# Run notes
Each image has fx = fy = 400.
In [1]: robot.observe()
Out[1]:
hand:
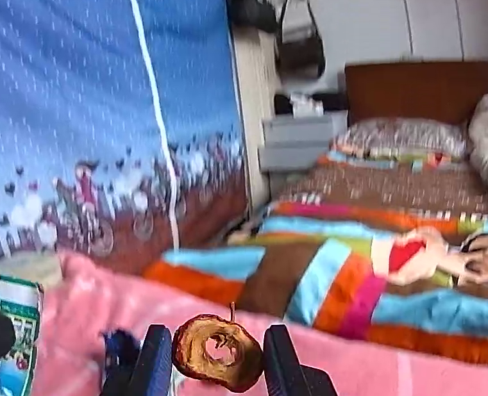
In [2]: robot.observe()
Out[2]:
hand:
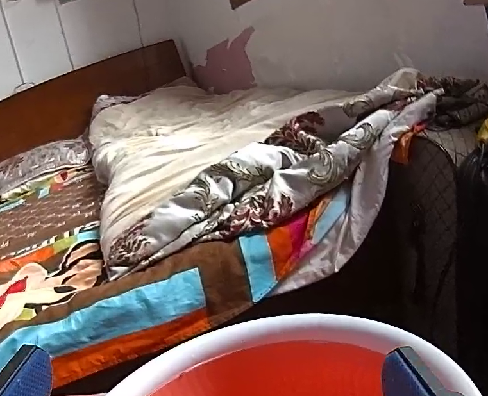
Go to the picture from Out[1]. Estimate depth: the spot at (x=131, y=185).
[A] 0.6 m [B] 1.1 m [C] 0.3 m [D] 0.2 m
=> B
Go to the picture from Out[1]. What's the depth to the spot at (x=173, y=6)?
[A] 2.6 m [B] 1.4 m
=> B
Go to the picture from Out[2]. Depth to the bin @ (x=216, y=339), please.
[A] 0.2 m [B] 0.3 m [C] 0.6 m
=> B
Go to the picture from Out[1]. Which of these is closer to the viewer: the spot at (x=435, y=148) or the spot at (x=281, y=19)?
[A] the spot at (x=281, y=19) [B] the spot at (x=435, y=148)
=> B
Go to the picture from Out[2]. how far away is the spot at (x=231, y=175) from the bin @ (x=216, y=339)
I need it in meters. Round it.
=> 0.4 m
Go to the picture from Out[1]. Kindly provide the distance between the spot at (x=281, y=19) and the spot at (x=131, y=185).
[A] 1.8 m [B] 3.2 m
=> A
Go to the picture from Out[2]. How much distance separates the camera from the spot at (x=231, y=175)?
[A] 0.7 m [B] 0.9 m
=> A
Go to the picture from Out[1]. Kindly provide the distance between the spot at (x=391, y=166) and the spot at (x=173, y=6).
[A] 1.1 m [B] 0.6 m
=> A
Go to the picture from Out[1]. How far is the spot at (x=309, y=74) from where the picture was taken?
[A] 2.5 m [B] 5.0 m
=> A
